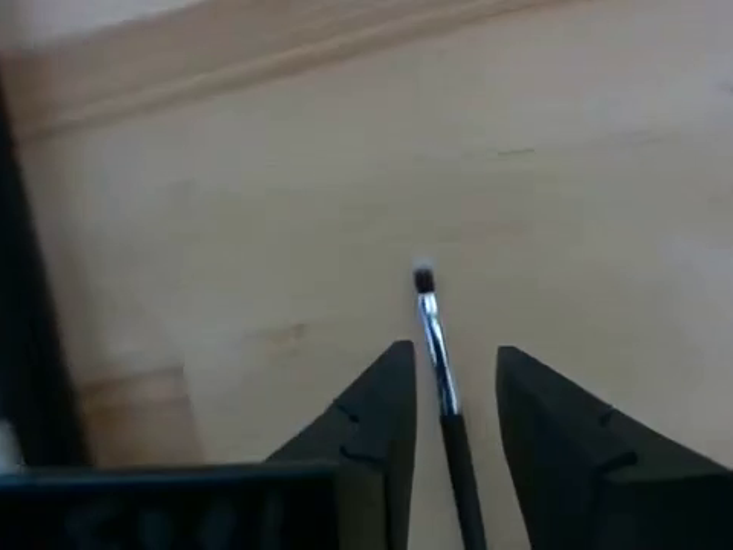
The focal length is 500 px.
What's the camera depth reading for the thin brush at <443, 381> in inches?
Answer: 5.2 inches.
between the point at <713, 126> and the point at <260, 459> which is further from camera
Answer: The point at <260, 459>.
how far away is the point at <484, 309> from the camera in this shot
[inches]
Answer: 5.1 inches.
